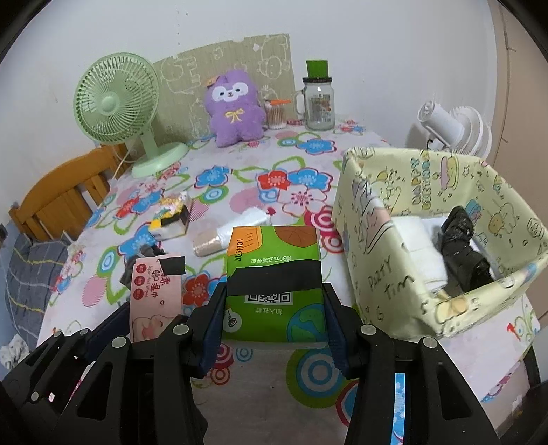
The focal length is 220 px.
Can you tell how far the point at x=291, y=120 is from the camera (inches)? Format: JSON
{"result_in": 23.4}

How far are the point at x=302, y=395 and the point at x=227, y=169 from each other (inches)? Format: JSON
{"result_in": 14.6}

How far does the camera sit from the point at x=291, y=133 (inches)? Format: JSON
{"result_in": 19.8}

